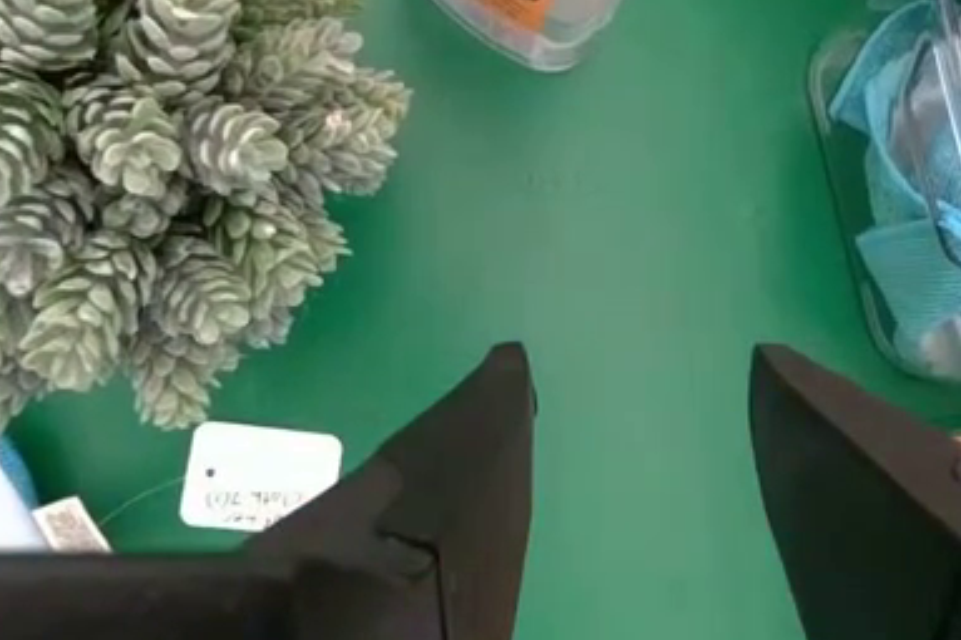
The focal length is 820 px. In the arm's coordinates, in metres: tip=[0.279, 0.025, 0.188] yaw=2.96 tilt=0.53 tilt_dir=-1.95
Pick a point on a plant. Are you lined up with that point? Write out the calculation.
Plant: pixel (66, 111)
Spot straight below the gripper: (529, 392)
Gap right in the picture ≈ -0.107 m
Gap up in the picture ≈ 0.059 m
Picture right, in the arm's axes = (cos(yaw), sin(yaw)) = (cos(2.96), sin(2.96)) = (-0.984, 0.181)
Picture up, in the arm's axes = (-sin(yaw), cos(yaw)) = (-0.181, -0.984)
Move = gap right · picture right + gap up · picture up = -0.107 · (-0.984, 0.181) + 0.059 · (-0.181, -0.984) = (0.095, -0.077) m
Target = tip + move = (0.279, 0.025) + (0.095, -0.077) = (0.374, -0.052) m
Length of the move = √(0.095² + (-0.077)²) = 0.122 m
Lined up (within 0.02 m)? 0.122 ≥ 0.02, so no
